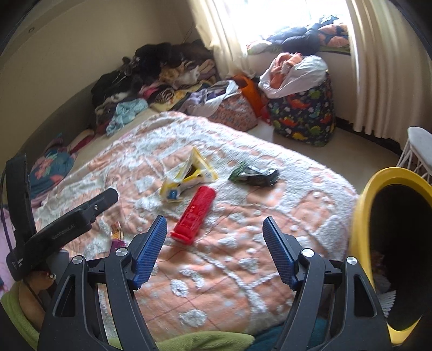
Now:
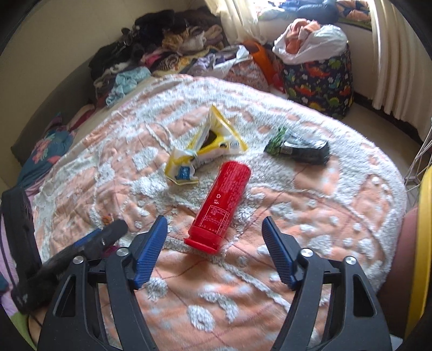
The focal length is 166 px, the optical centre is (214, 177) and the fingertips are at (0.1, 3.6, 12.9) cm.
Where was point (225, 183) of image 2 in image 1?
[198, 199]
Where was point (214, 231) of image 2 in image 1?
[189, 227]
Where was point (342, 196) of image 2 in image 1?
[283, 207]
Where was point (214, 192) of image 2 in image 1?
[190, 205]
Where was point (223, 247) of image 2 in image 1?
[195, 240]
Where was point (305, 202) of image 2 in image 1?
[253, 212]
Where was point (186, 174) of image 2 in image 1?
[174, 195]
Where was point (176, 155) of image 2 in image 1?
[168, 181]
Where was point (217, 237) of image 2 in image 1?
[190, 230]
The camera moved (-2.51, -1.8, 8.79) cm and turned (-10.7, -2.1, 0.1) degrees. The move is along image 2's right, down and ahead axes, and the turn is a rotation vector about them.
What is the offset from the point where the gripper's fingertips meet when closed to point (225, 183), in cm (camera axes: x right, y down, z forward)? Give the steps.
In image 1: (198, 199)
Lens distortion: small
Corrected for the turn = (198, 199) rotated by (10.7, 2.1, -0.1) degrees = (204, 168)
Shift in x = 204 - 225 = -21 px
Pixels from centre = 204 - 214 = -10 px
Depth = (focal length × move right - pixels from centre × move ahead) / shift = (166 × (-2.51) - (-10) × 8.79) / (-21) = (-416.66 - (-87.9)) / (-21) = -328.76 / (-21) = 15.7 cm
Right of the camera = (x - centre x) × depth / focal length = (225 - 214) × 15.7 / 166 = 1.0 cm
Down from the camera = (y - centre y) × depth / focal length = (183 - 177) × 15.7 / 166 = 0.6 cm
From the fingertips = (right, down, depth) - fingertips = (1.0, 0.6, 15.7) - (0.1, 3.6, 12.9) = (0.9, -3.0, 2.8) cm
If I closed now, would that point be between the fingertips? no
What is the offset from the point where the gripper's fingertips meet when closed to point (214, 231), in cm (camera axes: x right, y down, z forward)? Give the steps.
In image 1: (189, 227)
Lens distortion: small
Corrected for the turn = (189, 227) rotated by (10.7, 2.1, -0.1) degrees = (196, 195)
Shift in y = 195 - 231 = -36 px
Pixels from centre = 195 - 177 = 18 px
Depth = (focal length × move down - pixels from centre × move ahead) / shift = (166 × (-1.8) - 18 × 8.79) / (-36) = (-298.8 - 158.22) / (-36) = -457.02 / (-36) = 12.7 cm
Right of the camera ≈ 0.0 cm
Down from the camera ≈ 4.3 cm
From the fingertips = (right, down, depth) - fingertips = (0.0, 4.3, 12.7) - (0.1, 3.6, 12.9) = (-0.1, 0.7, -0.2) cm
If I closed now, would that point be between the fingertips? yes
